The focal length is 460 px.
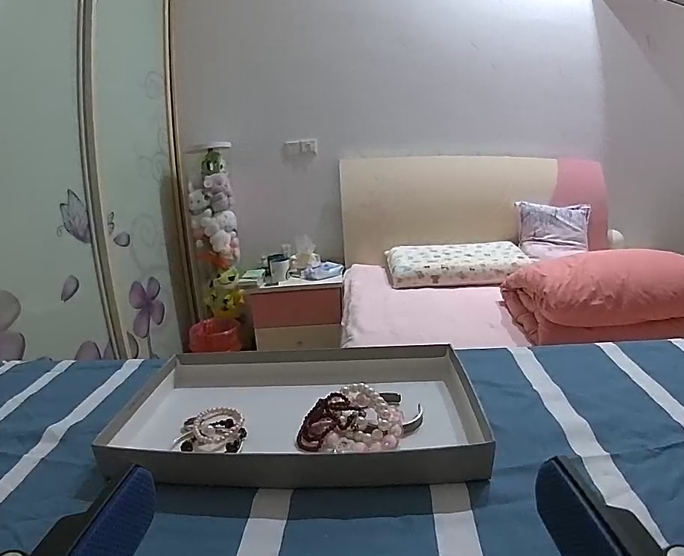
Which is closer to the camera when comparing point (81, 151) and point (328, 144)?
point (81, 151)

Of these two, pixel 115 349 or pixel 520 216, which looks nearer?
pixel 115 349

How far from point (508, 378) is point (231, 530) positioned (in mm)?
337

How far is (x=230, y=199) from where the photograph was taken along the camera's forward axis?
2287 mm

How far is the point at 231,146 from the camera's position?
237.5 cm

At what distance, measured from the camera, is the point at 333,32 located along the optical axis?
223.1 cm

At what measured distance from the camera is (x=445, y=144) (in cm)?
233.5

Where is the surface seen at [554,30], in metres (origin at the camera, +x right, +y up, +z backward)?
(1.193, 1.457, -2.161)

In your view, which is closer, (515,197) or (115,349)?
(115,349)

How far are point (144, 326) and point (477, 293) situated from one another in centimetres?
145.5

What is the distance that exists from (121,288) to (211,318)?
686mm

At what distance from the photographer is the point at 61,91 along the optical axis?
1342 millimetres

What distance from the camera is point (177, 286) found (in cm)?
234.8

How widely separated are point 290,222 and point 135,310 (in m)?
0.954

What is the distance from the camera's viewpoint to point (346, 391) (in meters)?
0.433

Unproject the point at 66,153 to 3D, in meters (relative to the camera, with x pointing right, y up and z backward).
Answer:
(-0.985, 0.474, -1.407)

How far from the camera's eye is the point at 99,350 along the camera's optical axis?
156.5 centimetres

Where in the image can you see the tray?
[477, 443]
